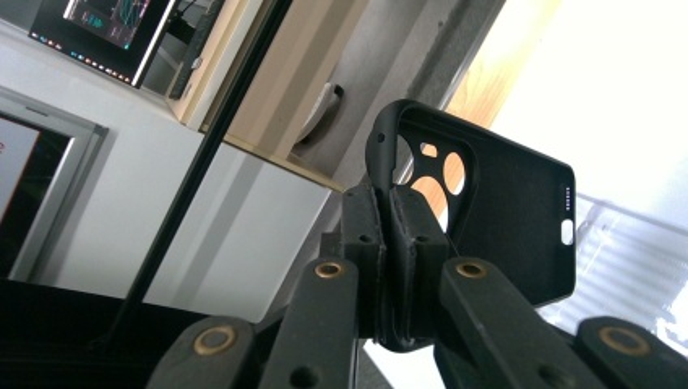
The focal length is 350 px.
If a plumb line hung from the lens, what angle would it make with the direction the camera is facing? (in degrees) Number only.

50

